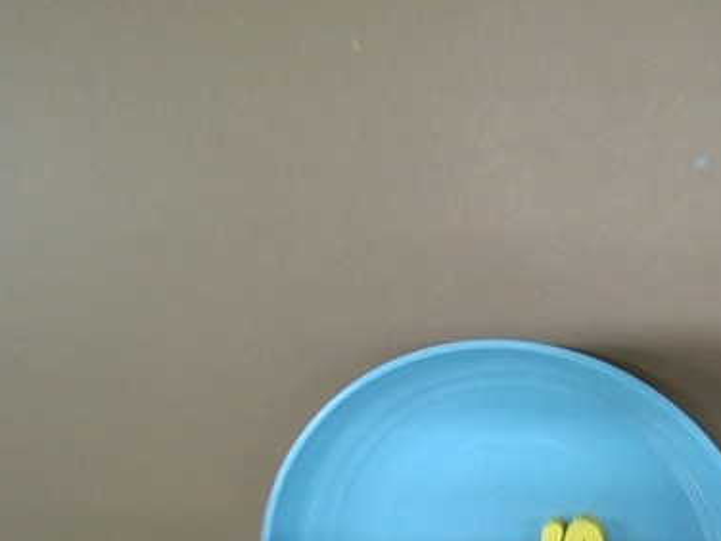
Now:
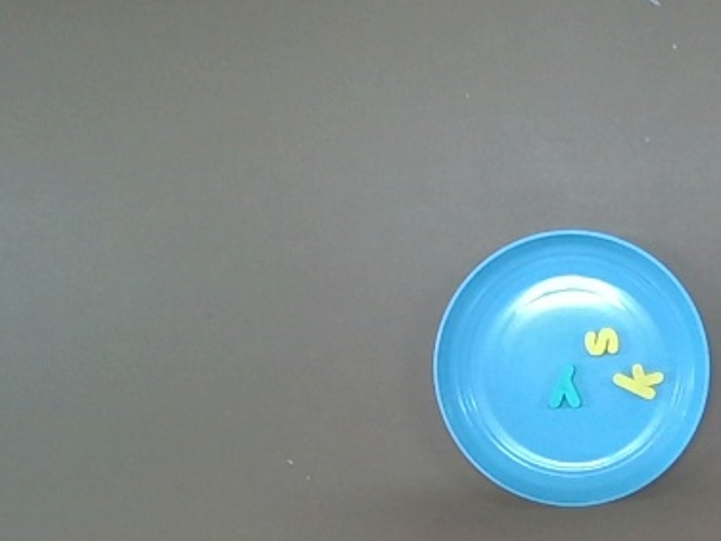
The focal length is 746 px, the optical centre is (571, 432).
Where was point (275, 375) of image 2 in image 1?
[24, 513]
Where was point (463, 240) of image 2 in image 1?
[336, 323]
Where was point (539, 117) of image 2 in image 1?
[491, 99]
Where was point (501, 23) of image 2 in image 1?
out of view
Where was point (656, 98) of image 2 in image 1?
out of view
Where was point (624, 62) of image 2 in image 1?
out of view
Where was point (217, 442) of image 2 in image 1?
out of view
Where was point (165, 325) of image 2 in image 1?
out of view
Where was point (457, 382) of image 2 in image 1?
out of view
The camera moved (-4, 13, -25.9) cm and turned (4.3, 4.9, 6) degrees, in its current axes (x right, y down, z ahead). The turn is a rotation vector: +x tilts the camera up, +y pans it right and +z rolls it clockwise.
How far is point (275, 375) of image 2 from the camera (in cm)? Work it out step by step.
Match in image 1: (24, 513)
Lens distortion: too large to triangulate
Estimated depth ≈ 56.2 cm
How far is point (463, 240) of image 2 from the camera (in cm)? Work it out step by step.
Match in image 1: (336, 323)
Lens distortion: small
With the camera's turn undone = (336, 323) rotated by (-4.3, -4.9, -6) degrees = (258, 406)
Shift in x = 258 − 463 = -205 px
Pixels from centre = 258 − 571 = -313 px
Depth = (focal length × move right − pixels from centre × move ahead) ÷ shift = (746 × (-4) − (-313) × (-25.9)) ÷ (-205) = (-2984 − 8106.7) ÷ (-205) = -11090.7 ÷ (-205) = 54.1 cm
